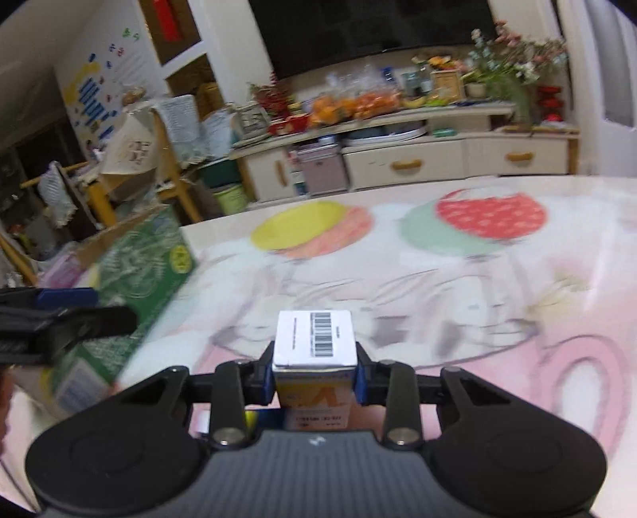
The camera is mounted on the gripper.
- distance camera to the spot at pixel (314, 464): 0.048 m.
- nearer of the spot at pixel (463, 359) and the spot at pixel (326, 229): The spot at pixel (463, 359).
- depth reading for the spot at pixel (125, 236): 0.257 m.
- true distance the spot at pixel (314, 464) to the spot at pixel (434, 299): 0.192 m.
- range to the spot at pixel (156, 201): 1.384 m.
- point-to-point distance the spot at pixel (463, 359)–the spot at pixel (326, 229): 0.233 m.
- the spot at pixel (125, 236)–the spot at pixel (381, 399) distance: 0.287 m.
